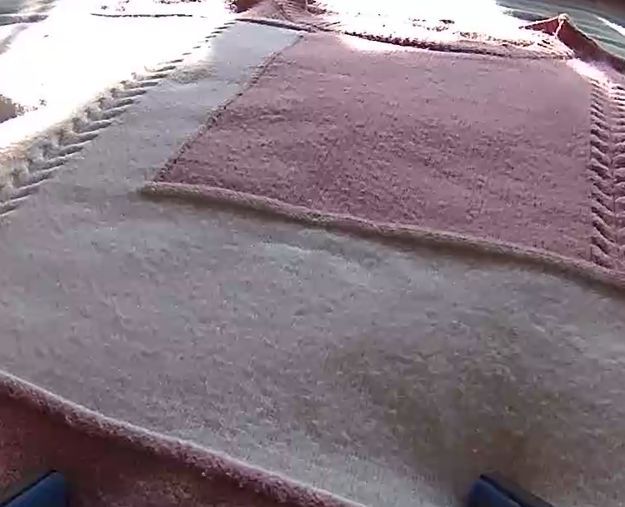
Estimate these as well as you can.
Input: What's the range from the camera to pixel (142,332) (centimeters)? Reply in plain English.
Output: Pixel (142,332) lies at roughly 17.0 centimeters from the camera.
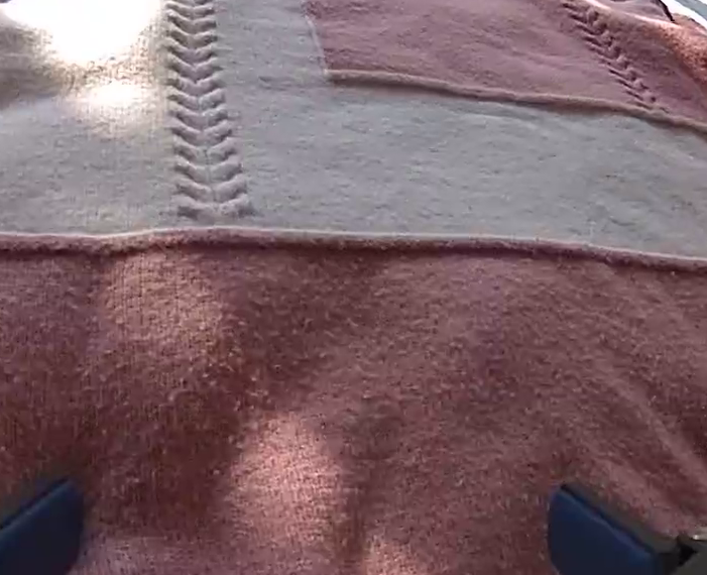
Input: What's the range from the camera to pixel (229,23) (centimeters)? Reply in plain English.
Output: Pixel (229,23) lies at roughly 29.5 centimeters from the camera.
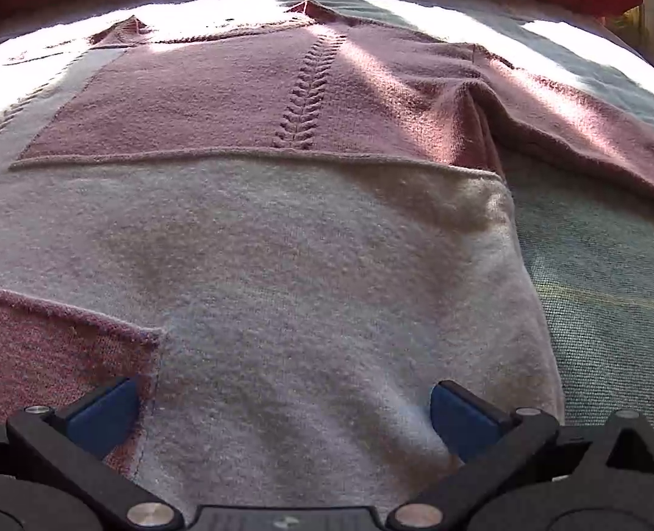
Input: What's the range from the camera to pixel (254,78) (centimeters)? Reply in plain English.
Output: Pixel (254,78) lies at roughly 28.6 centimeters from the camera.
